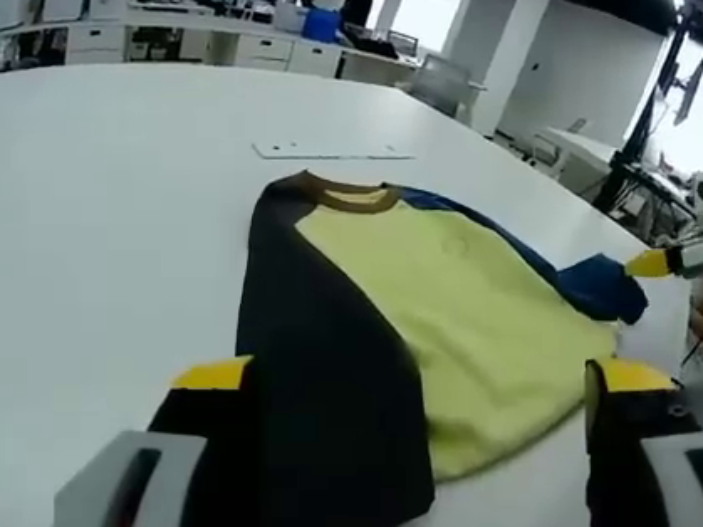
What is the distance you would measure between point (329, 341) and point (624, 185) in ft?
3.643

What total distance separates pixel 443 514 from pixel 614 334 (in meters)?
0.273

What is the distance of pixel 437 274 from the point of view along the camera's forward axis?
34.8 cm

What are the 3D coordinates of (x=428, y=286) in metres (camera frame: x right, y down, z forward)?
(0.072, 0.022, 0.328)

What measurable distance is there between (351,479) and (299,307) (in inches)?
4.95

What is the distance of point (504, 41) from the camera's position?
3.377 metres

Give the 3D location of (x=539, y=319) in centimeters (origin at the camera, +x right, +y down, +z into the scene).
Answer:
(18.3, 6.1, 31.5)

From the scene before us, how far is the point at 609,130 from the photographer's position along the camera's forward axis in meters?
3.502

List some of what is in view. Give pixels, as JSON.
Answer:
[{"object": "white table", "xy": [69, 205]}]

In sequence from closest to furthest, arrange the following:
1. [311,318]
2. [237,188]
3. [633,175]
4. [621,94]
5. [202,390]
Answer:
[202,390], [311,318], [237,188], [633,175], [621,94]

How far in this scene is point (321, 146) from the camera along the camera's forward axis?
1.807 ft

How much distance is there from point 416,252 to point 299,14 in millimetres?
2704

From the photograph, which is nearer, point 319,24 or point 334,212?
point 334,212

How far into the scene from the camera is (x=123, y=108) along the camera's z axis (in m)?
0.482

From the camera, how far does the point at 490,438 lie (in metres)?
0.195

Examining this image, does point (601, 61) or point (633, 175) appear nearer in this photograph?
point (633, 175)

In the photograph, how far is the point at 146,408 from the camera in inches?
6.90

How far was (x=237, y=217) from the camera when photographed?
34.9cm
